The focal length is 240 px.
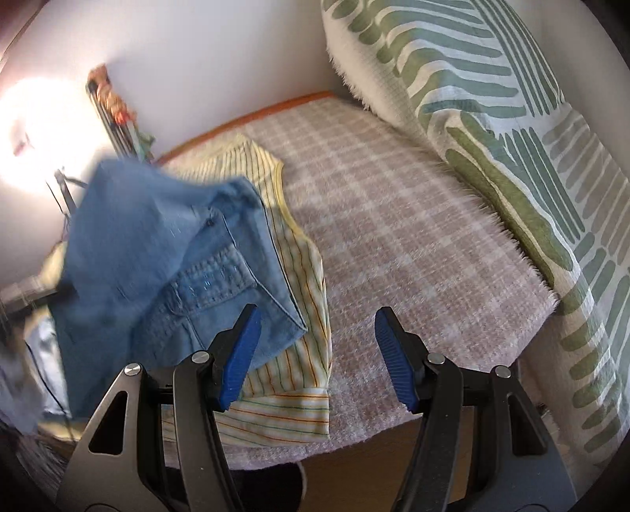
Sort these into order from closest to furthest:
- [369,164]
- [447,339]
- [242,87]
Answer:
[447,339], [369,164], [242,87]

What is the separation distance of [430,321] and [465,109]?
310 mm

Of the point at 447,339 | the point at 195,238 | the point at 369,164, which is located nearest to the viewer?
the point at 447,339

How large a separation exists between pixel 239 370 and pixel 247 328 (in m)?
0.020

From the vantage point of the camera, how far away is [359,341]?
19.0 centimetres

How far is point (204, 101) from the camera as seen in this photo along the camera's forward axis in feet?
1.562

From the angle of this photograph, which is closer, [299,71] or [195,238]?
[195,238]

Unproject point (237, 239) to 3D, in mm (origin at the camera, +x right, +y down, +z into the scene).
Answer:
(-87, -11, 252)

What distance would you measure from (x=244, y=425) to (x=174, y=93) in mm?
657

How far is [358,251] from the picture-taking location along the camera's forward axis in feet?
0.789

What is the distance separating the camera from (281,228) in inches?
10.64

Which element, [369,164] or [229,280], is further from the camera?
[369,164]

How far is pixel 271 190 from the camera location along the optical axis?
1.031 feet

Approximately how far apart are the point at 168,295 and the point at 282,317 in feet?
0.430

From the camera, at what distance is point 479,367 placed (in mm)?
154

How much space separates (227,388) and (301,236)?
198 mm

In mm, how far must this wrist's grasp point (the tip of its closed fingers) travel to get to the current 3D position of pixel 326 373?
73

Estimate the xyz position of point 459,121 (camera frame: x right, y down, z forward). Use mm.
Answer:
(192, -174, 254)

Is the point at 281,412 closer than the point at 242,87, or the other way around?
the point at 281,412

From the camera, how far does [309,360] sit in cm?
18.2

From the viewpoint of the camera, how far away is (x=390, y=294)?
0.209 metres

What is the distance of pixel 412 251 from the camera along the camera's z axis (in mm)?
229

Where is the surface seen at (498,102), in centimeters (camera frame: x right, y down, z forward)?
(34.6, -28.2, 30.0)

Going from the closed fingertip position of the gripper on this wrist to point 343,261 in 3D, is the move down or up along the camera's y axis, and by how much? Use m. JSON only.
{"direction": "up", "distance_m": 0.025}

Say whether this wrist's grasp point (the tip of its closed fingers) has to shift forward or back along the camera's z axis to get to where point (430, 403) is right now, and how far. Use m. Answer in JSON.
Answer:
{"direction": "back", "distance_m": 0.074}

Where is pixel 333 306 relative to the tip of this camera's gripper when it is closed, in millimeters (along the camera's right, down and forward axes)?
(13, 14, 83)

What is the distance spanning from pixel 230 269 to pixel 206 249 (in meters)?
0.043
